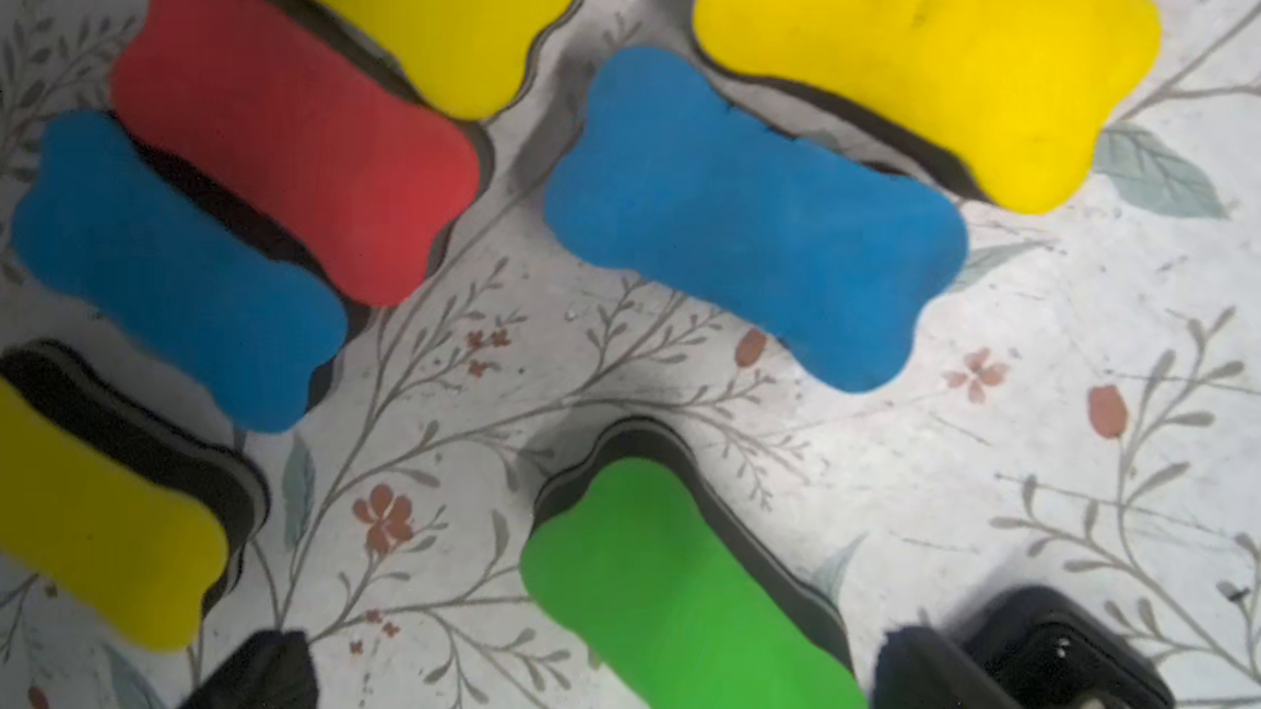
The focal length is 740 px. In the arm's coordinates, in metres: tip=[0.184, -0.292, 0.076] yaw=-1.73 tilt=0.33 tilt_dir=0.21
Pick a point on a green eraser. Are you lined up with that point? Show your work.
Green eraser: at (644, 566)
Going straight down, the gripper lands at: (613, 482)
Offset right in the image ≈ 0.007 m
Offset up in the image ≈ -0.016 m
Image right, in the arm's axes = (cos(yaw), sin(yaw)) = (cos(-1.73), sin(-1.73)) = (-0.159, -0.987)
Image up, in the arm's axes = (-sin(yaw), cos(yaw)) = (0.987, -0.159)
Move = offset right × image right + offset up × image up = 0.007 × (-0.159, -0.987) + (-0.016) × (0.987, -0.159) = (-0.017, -0.004) m
New position = tip + move = (0.184, -0.292) + (-0.017, -0.004) = (0.167, -0.296) m
Length of the move = √((-0.017)² + (-0.004)²) = 0.017 m
Lined up (within 0.02 m)? 0.017 < 0.02, so yes
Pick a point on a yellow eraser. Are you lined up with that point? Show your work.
Yellow eraser: at (862, 1)
Going straight down, the gripper lands at: (613, 482)
Offset right in the image ≈ 0.040 m
Offset up in the image ≈ 0.082 m
Image right, in the arm's axes = (cos(yaw), sin(yaw)) = (cos(-1.73), sin(-1.73)) = (-0.159, -0.987)
Image up, in the arm's axes = (-sin(yaw), cos(yaw)) = (0.987, -0.159)
Move = offset right × image right + offset up × image up = 0.040 × (-0.159, -0.987) + 0.082 × (0.987, -0.159) = (0.075, -0.053) m
New position = tip + move = (0.184, -0.292) + (0.075, -0.053) = (0.259, -0.345) m
Length of the move = √(0.075² + (-0.053)²) = 0.092 m
Lined up (within 0.02 m)? 0.092 ≥ 0.02, so no
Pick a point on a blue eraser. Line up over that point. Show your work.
Blue eraser: at (731, 211)
Going straight down, the gripper lands at: (613, 482)
Offset right in the image ≈ 0.021 m
Offset up in the image ≈ 0.050 m
Image right, in the arm's axes = (cos(yaw), sin(yaw)) = (cos(-1.73), sin(-1.73)) = (-0.159, -0.987)
Image up, in the arm's axes = (-sin(yaw), cos(yaw)) = (0.987, -0.159)
Move = offset right × image right + offset up × image up = 0.021 × (-0.159, -0.987) + 0.050 × (0.987, -0.159) = (0.046, -0.029) m
New position = tip + move = (0.184, -0.292) + (0.046, -0.029) = (0.230, -0.321) m
Length of the move = √(0.046² + (-0.029)²) = 0.054 m
Lined up to begin with (within 0.02 m)? 0.054 ≥ 0.02, so no
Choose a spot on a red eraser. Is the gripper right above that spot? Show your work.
Red eraser: at (353, 165)
Going straight down, the gripper lands at: (613, 482)
Offset right in the image ≈ -0.048 m
Offset up in the image ≈ 0.058 m
Image right, in the arm's axes = (cos(yaw), sin(yaw)) = (cos(-1.73), sin(-1.73)) = (-0.159, -0.987)
Image up, in the arm's axes = (-sin(yaw), cos(yaw)) = (0.987, -0.159)
Move = offset right × image right + offset up × image up = -0.048 × (-0.159, -0.987) + 0.058 × (0.987, -0.159) = (0.065, 0.038) m
New position = tip + move = (0.184, -0.292) + (0.065, 0.038) = (0.249, -0.254) m
Length of the move = √(0.065² + 0.038²) = 0.075 m
Lined up (within 0.02 m)? 0.075 ≥ 0.02, so no
